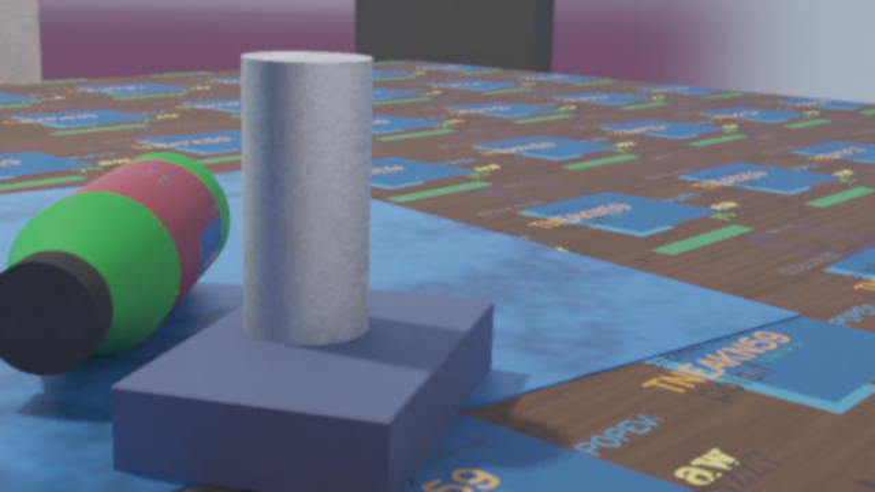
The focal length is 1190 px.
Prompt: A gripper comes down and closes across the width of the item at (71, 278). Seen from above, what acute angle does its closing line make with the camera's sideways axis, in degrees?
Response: roughly 1 degree

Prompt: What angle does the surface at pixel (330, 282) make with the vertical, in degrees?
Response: roughly 0 degrees

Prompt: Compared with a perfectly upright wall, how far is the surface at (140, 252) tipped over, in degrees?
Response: roughly 29 degrees

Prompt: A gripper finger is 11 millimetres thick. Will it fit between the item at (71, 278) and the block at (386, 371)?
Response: yes

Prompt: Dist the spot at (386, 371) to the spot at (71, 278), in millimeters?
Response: roughly 84 millimetres

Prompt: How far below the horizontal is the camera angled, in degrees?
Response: roughly 13 degrees

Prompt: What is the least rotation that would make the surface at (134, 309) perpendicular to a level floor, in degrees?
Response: roughly 12 degrees

